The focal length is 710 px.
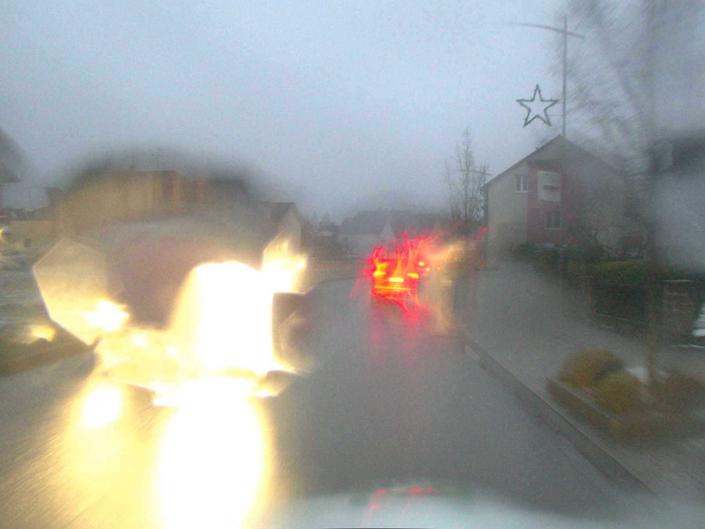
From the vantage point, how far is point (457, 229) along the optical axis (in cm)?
2619

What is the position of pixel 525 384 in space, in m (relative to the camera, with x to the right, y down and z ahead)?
(2.15, 1.42, 8.81)

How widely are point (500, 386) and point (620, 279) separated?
964cm

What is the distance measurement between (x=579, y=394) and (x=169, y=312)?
582 centimetres

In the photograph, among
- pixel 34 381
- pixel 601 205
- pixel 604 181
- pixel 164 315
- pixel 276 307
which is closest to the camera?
pixel 604 181

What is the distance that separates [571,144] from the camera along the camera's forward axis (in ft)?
24.2

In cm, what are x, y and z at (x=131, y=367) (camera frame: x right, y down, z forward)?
(-309, 137, 1003)

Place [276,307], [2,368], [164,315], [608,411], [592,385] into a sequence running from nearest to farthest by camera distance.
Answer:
[608,411]
[592,385]
[2,368]
[164,315]
[276,307]

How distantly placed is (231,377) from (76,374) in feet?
6.78

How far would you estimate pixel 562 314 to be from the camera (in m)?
18.8

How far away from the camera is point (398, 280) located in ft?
81.8

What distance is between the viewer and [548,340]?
43.0 feet

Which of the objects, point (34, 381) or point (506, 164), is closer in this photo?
point (34, 381)

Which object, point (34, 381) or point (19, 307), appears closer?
point (34, 381)

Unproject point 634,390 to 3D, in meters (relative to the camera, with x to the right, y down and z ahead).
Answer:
(2.69, 1.15, 6.72)

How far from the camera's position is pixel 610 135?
266 inches

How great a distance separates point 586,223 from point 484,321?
286 inches

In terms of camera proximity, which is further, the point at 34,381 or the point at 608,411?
the point at 34,381

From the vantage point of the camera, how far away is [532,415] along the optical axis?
7205mm

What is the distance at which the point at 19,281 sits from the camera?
21821mm

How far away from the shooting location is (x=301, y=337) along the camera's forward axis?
13.5 meters

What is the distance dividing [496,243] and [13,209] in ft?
110

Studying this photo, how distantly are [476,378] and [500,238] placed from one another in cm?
4625
